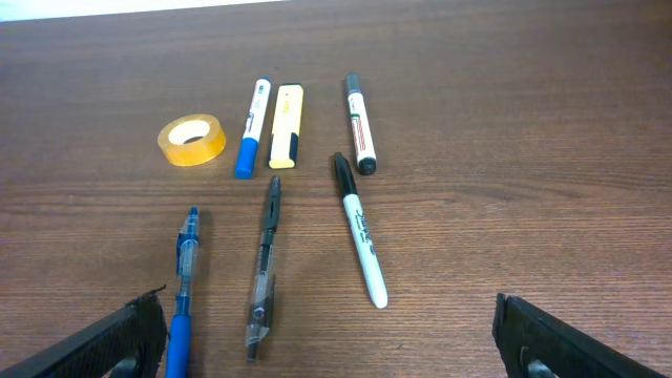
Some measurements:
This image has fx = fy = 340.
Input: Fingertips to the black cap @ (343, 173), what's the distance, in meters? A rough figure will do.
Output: approximately 0.19 meters
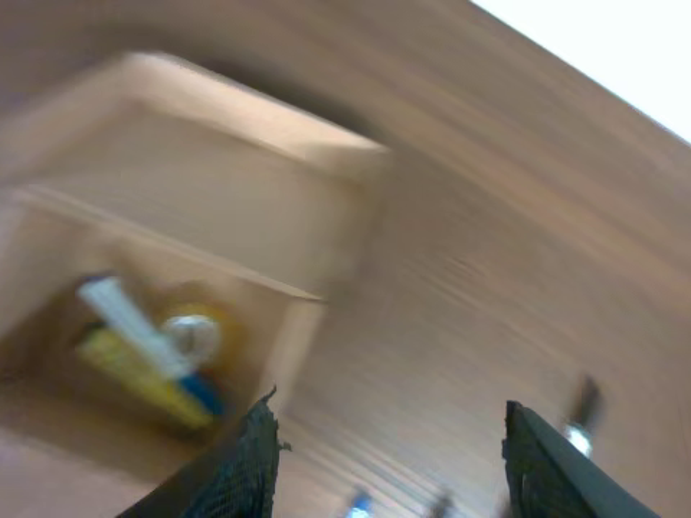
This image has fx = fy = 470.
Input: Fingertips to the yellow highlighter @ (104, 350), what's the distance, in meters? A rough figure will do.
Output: approximately 0.35 meters
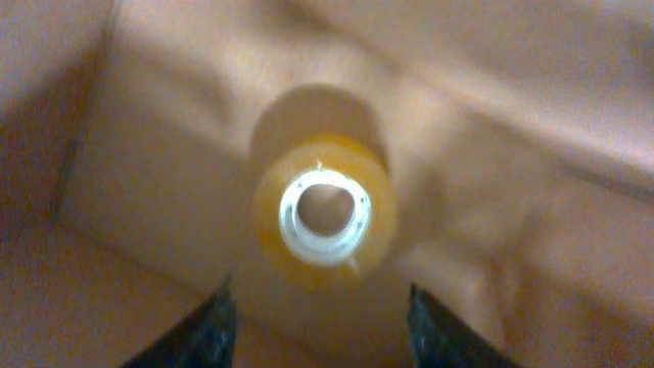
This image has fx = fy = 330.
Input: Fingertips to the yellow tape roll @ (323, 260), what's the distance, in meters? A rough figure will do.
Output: approximately 0.05 meters
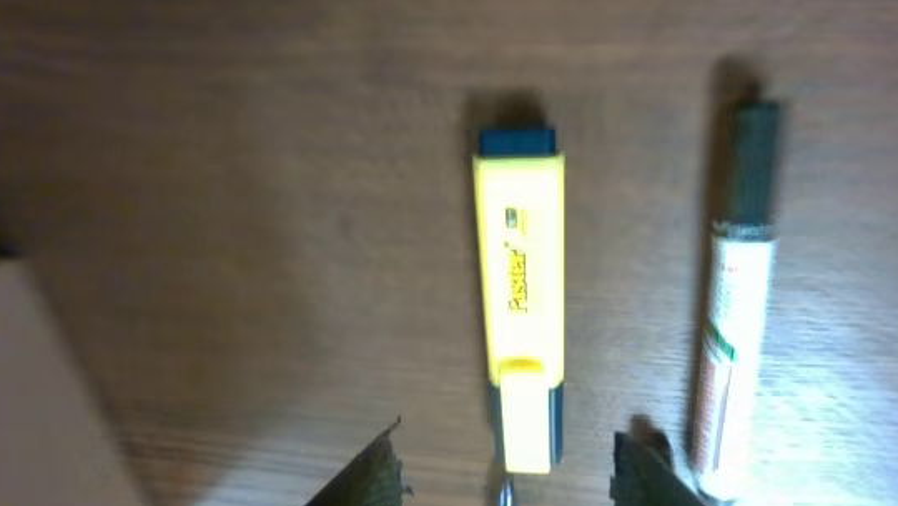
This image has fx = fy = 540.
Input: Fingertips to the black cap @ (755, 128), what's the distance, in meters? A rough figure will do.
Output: approximately 0.11 meters
